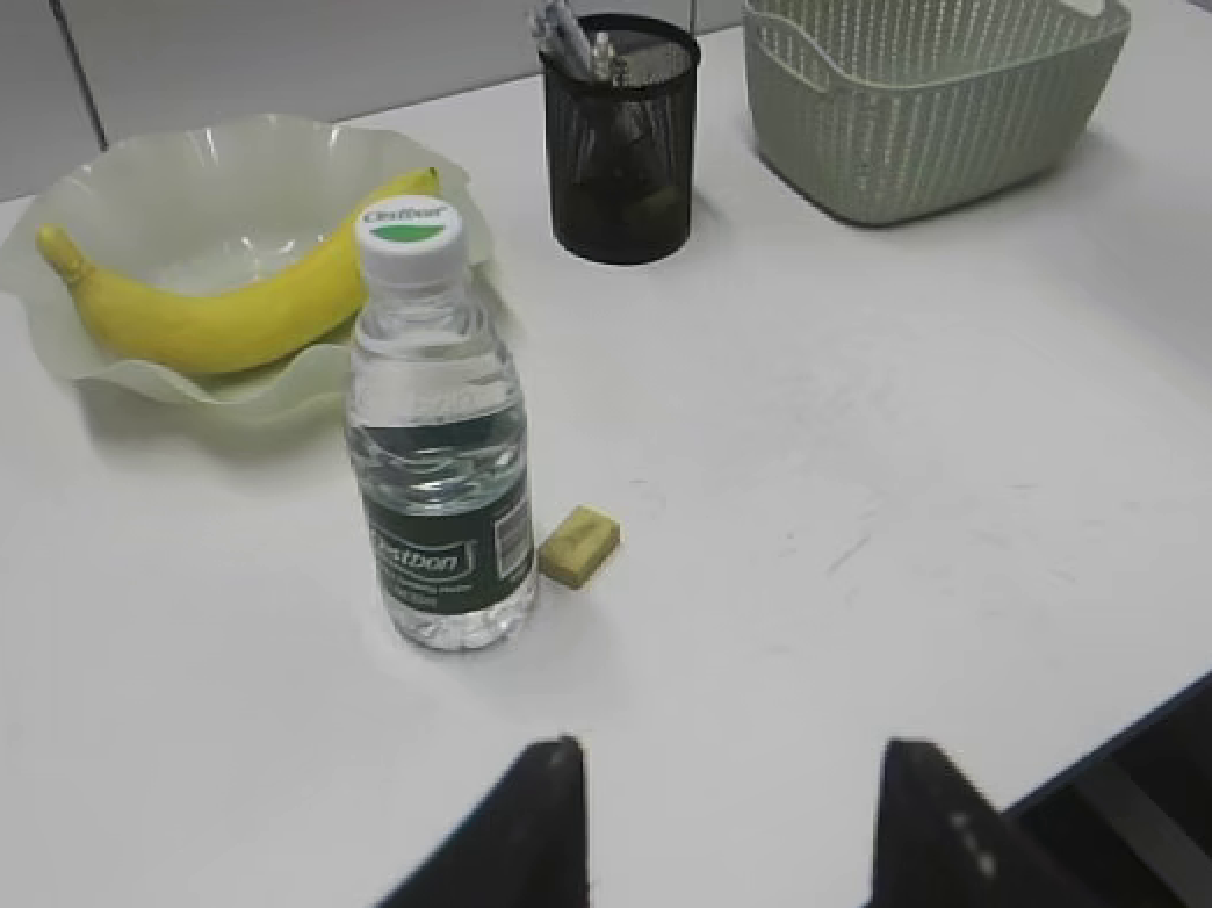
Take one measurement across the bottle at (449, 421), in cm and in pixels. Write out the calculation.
Real size ~ 5.6 cm
Edges: (346, 428), (524, 416)
Apparent size = sqrt((524 - 346)**2 + (428 - 416)**2) = 178 px
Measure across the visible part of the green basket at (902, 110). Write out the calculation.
Real size ~ 19.2 cm
Edges: (753, 112), (1090, 112)
Apparent size = 1090 - 753 = 337 px
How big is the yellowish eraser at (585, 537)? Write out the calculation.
Real size ~ 3.3 cm
Edges: (552, 578), (604, 516)
Apparent size = sqrt((604 - 552)**2 + (578 - 516)**2) = 81 px
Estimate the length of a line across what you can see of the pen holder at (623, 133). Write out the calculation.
Real size ~ 7.5 cm
Edges: (546, 139), (693, 139)
Apparent size = 693 - 546 = 147 px
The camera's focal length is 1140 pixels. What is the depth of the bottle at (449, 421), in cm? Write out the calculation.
Depth = focal length * real size / apparent size = 1140 * 5.6 / 178 = 35.9 cm
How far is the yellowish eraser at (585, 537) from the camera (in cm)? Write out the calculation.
Depth = focal length * real size / apparent size = 1140 * 3.3 / 81 = 46.4 cm
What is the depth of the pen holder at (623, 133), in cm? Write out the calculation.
Depth = focal length * real size / apparent size = 1140 * 7.5 / 147 = 58.2 cm
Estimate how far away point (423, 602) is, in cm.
41.0
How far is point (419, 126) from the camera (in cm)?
70.5
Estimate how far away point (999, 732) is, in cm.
42.1
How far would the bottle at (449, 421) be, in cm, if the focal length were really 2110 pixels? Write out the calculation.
Depth = focal length * real size / apparent size = 2110 * 5.6 / 178 = 66.4 cm
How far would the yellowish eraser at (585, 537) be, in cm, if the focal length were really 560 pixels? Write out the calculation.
Depth = focal length * real size / apparent size = 560 * 3.3 / 81 = 22.8 cm
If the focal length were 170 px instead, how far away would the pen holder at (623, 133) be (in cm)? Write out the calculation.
Depth = focal length * real size / apparent size = 170 * 7.5 / 147 = 8.7 cm
